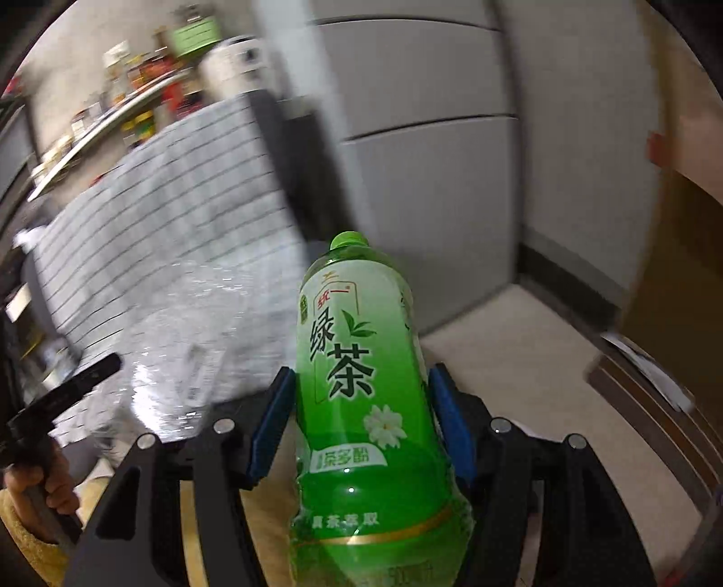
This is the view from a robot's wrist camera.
The offset in depth of the spot at pixel (150, 226) relative to the spot at pixel (366, 463) is 0.362 metres.
Taking depth into account, the spot at pixel (385, 447) and the spot at pixel (556, 131) are 0.874 metres apart.
The spot at pixel (171, 172) lies at roughly 0.417 metres from the camera.
Between the spot at pixel (385, 447) and the spot at pixel (404, 168), the one that lies farther from the camera is the spot at pixel (404, 168).
